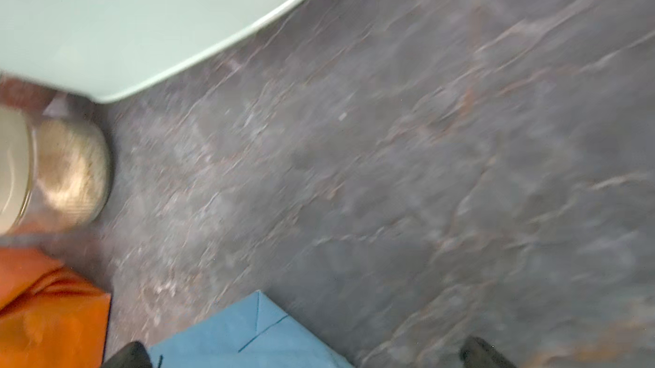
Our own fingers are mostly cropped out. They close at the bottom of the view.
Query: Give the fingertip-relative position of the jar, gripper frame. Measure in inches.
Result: left by 6.8 in / up by 0.2 in / forward by 4.4 in
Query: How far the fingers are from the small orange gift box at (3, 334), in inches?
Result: 7.8 in
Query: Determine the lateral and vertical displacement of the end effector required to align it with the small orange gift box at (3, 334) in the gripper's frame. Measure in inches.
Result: left by 6.9 in / down by 2.7 in
